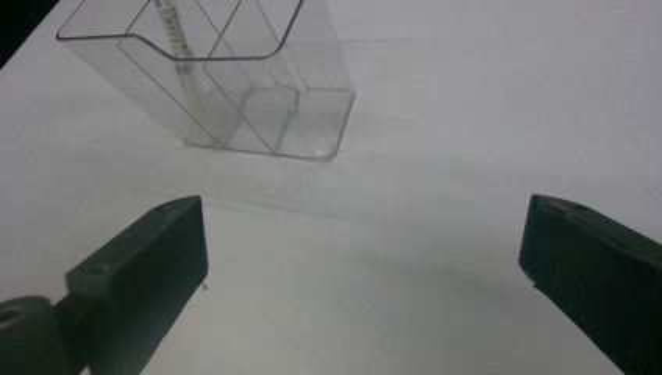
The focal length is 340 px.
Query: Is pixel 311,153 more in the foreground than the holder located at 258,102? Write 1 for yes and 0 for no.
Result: 0
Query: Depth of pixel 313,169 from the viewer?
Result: Close to 21.5 cm.
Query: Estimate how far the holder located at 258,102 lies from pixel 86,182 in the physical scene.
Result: I'd say 19.8 cm.
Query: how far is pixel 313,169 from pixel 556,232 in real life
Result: ~15.6 cm
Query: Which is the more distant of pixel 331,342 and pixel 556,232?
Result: Pixel 331,342 is further away.
